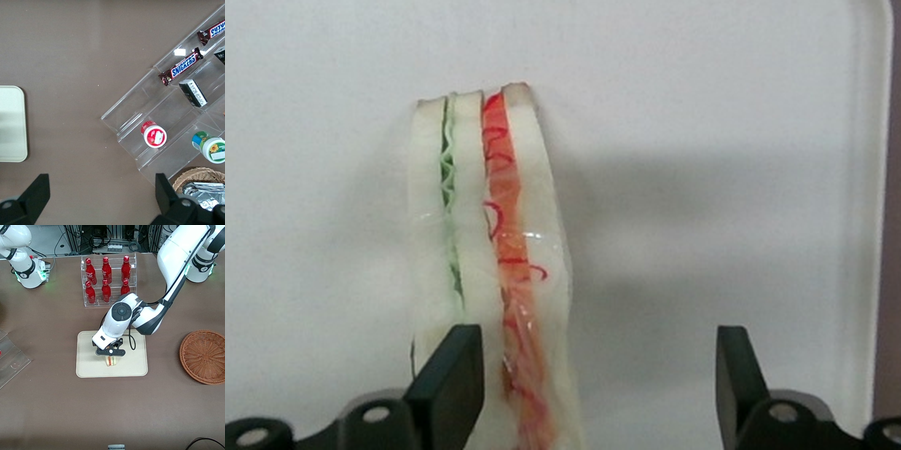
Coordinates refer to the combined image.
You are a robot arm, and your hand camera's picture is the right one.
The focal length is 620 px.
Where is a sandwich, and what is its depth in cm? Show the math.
Position in the image: (493, 273)
Edges: (413, 294), (572, 284)
Apparent span = sqrt((572 - 413)^2 + (294 - 284)^2) = 159 px
Physical span: about 5.4 cm
Distance = focal length * physical span / apparent span = 620 * 5.4 / 159 = 21.1 cm
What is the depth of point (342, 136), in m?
0.242
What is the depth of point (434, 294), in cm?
20.7
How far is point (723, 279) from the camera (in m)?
0.292
